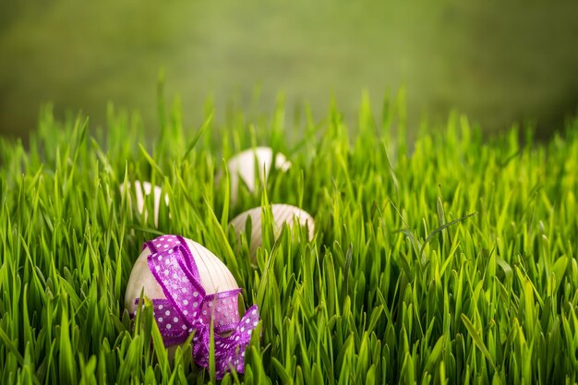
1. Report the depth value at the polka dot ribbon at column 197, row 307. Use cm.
Its depth is about 47.4 centimeters.
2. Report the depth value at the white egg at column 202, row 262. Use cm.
Its depth is about 48.5 centimeters.
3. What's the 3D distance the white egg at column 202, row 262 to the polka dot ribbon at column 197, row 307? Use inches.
Roughly 0.8 inches.
